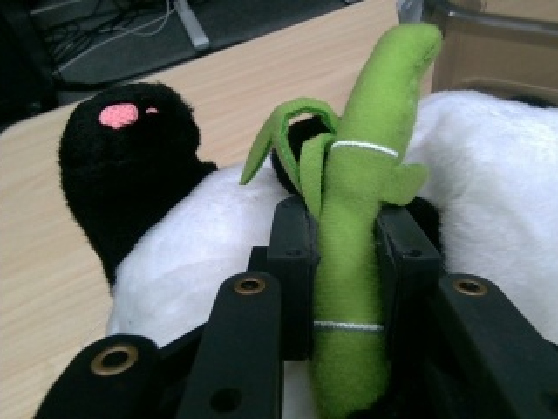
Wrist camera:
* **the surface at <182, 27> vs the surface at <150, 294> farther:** surface at <182, 27>
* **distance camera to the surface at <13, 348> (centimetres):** 26.2
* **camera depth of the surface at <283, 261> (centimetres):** 7.6
